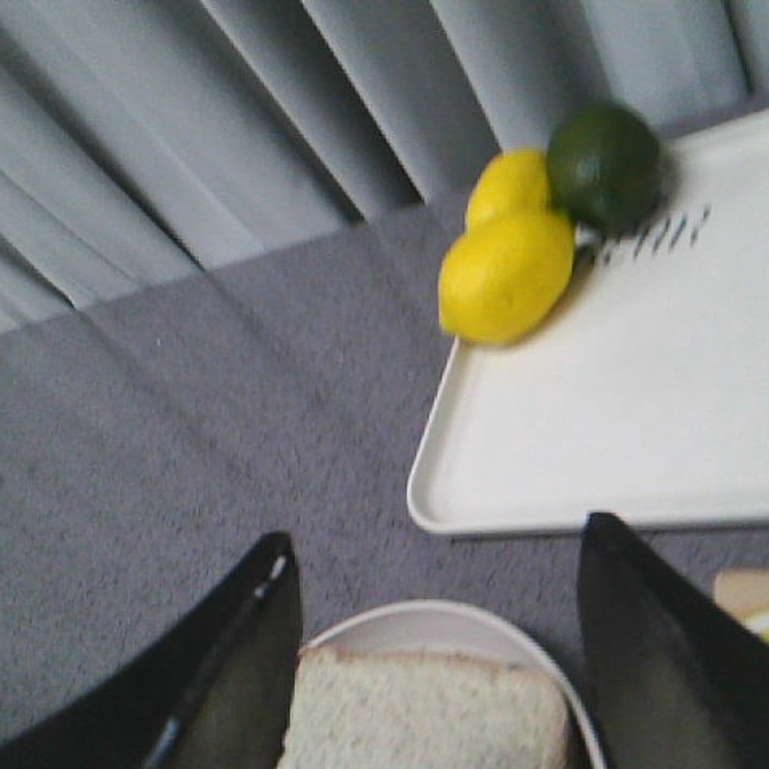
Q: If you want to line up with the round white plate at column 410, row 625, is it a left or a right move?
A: left
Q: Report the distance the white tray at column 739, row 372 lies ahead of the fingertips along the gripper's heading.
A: 9.7 in
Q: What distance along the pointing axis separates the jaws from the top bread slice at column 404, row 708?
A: 5.1 in
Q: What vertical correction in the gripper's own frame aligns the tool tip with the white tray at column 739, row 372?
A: down: 2.4 in
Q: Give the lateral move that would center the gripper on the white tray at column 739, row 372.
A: right: 5.5 in
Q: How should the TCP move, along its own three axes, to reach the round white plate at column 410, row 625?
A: left: 0.5 in, down: 5.9 in, forward: 7.0 in
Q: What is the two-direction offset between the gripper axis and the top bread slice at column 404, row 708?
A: left: 0.5 in, down: 5.9 in
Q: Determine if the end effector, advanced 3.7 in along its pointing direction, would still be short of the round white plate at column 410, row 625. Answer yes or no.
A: yes
